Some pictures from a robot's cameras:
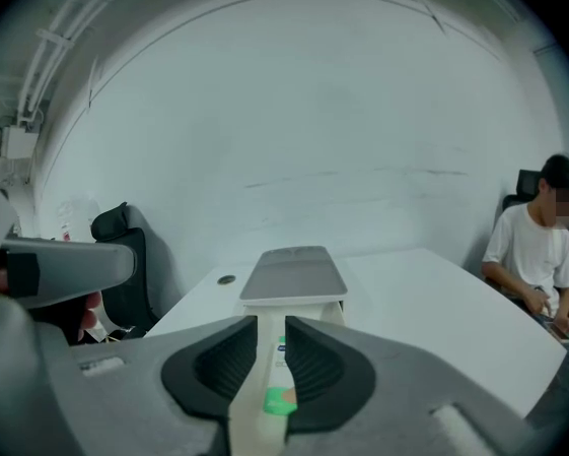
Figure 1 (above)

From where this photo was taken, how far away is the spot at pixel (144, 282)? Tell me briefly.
Looks like 20.8 inches.

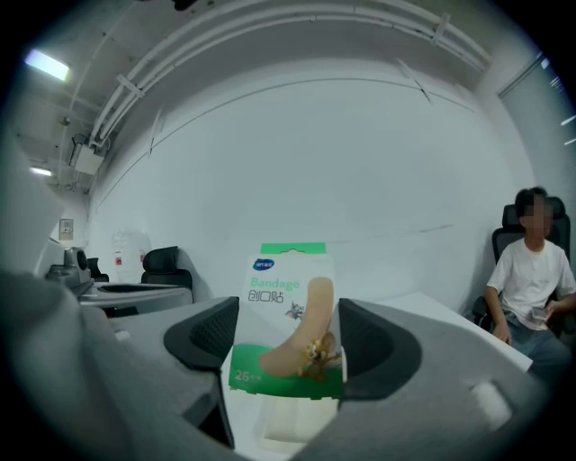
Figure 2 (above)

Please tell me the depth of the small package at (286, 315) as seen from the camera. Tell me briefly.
3.1 inches, roughly.

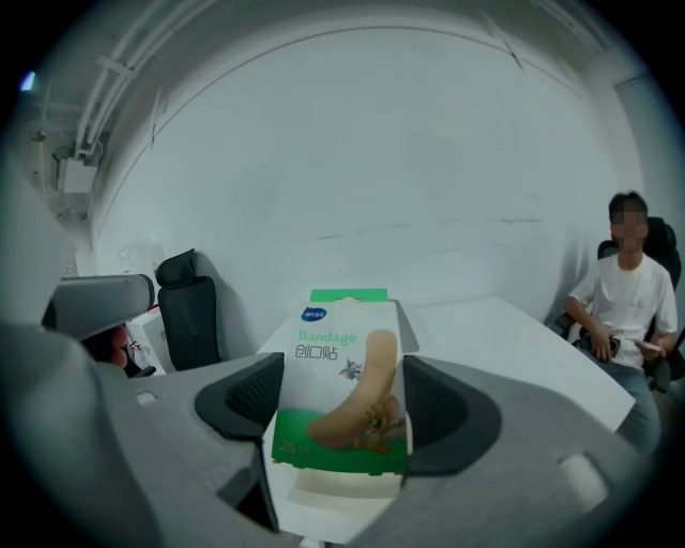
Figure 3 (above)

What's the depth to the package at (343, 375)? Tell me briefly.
The depth is 3.1 inches.

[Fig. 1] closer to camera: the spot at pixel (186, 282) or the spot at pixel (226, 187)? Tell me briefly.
That's the spot at pixel (226, 187).

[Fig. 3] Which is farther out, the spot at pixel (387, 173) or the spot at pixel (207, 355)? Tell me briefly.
Looks like the spot at pixel (207, 355).

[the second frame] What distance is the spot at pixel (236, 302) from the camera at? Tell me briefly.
Somewhere near 3.3 inches.

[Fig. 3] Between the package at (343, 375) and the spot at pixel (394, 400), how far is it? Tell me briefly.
Estimated: 1.3 inches.

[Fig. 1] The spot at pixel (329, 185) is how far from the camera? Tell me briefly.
Somewhere near 21.1 inches.

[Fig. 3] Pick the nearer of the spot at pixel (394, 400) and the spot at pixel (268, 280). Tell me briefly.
The nearer one is the spot at pixel (394, 400).

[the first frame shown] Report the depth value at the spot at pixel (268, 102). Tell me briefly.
Looks like 19.1 inches.

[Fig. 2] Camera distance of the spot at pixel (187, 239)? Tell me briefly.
29.0 inches or so.

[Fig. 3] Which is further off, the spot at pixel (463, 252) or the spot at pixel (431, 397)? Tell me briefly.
The spot at pixel (463, 252).

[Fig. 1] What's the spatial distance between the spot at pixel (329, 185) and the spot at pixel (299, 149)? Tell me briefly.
It comes to 6.4 inches.

